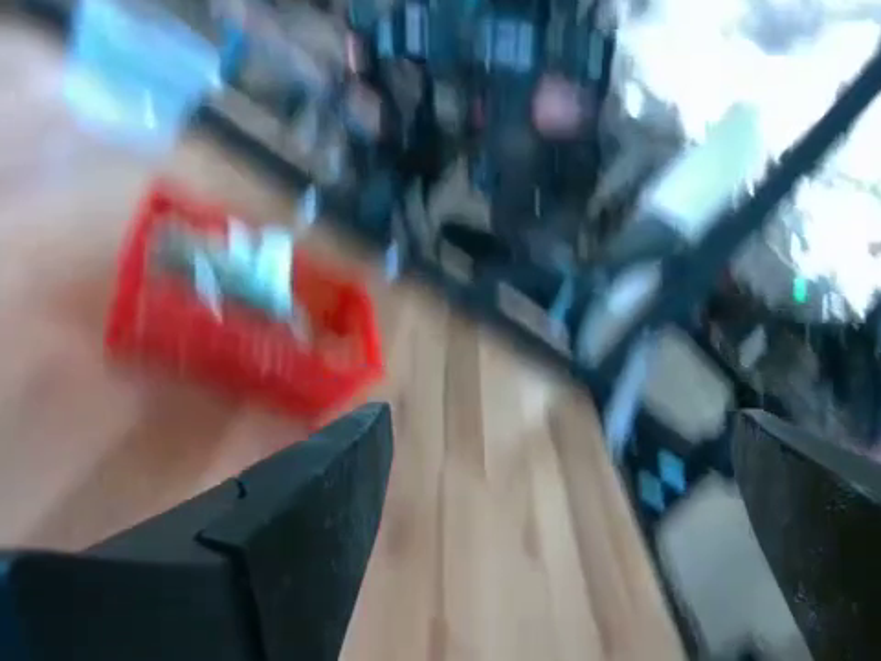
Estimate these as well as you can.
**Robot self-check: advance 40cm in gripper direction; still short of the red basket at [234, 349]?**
No.

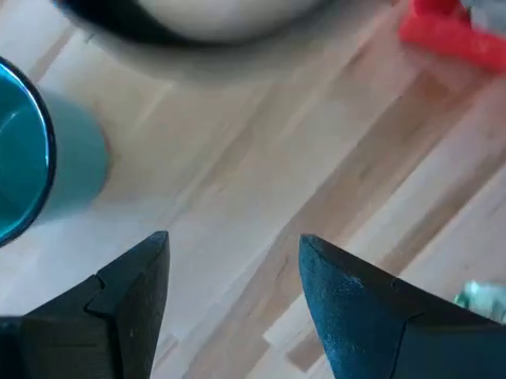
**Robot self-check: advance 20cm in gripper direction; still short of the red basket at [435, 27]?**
No.

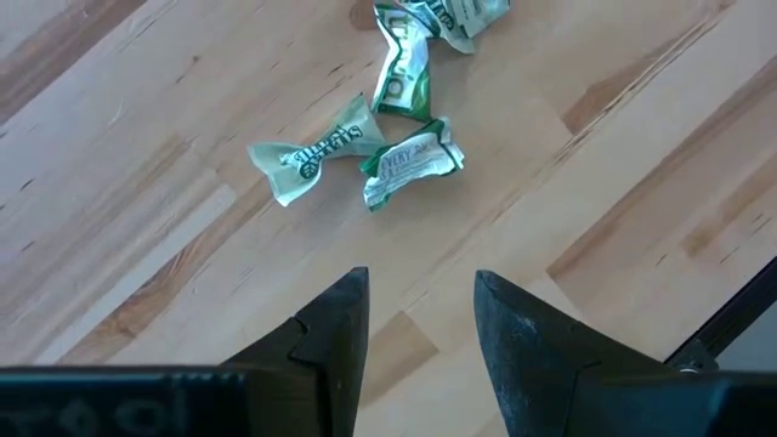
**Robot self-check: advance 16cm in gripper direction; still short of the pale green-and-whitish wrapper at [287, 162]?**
No.

